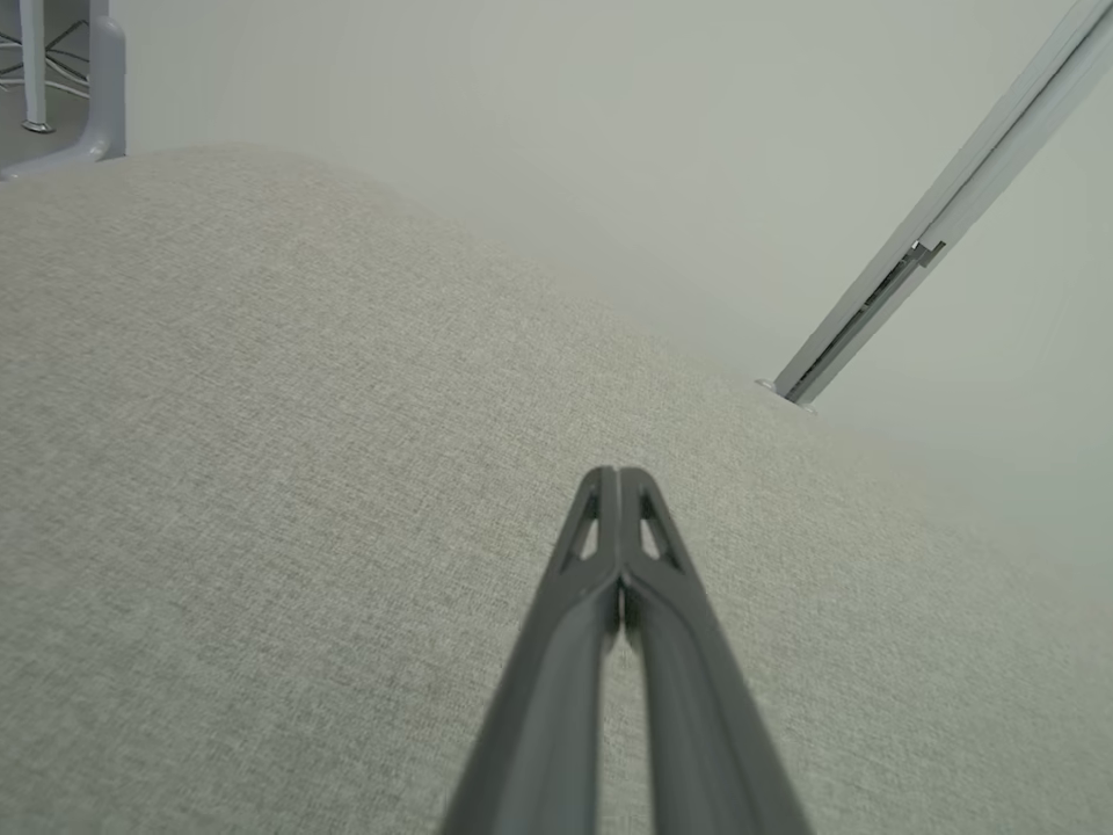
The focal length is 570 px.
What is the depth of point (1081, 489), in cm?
84.5
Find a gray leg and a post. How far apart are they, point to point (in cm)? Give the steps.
Gray leg: pixel (104, 80), depth ≈ 69.1 cm
Post: pixel (933, 219), depth ≈ 68.1 cm
Gap across the image ≈ 107.2 cm
Depth gap = 69.1 - 68.1 = 1.0 cm
Distance = √(gap across the image² + depth gap²) = √(107.2² + 1.0²) = 107.2 cm
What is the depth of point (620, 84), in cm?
64.2
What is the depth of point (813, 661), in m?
0.240
